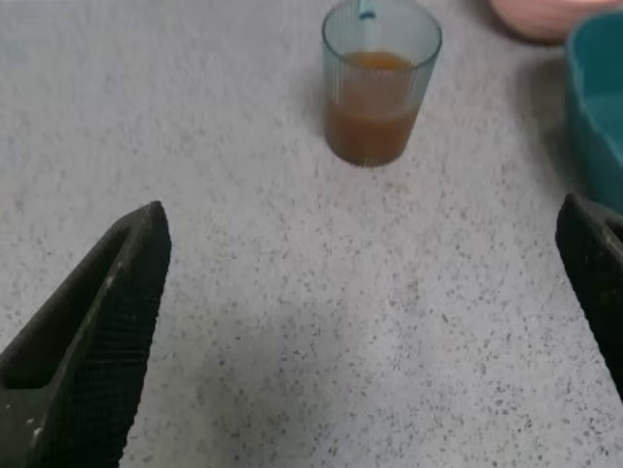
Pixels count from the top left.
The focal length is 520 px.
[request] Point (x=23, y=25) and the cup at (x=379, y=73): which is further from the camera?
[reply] Point (x=23, y=25), I'd say.
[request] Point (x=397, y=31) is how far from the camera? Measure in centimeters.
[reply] Roughly 39.2 centimeters from the viewpoint.
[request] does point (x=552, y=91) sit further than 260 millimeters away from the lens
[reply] Yes.
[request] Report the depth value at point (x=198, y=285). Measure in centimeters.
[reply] It's roughly 37.5 centimeters from the lens.
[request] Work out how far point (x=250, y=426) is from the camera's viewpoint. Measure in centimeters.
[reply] I'd say 32.4 centimeters.
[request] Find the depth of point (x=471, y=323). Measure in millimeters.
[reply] 365 millimeters or so.
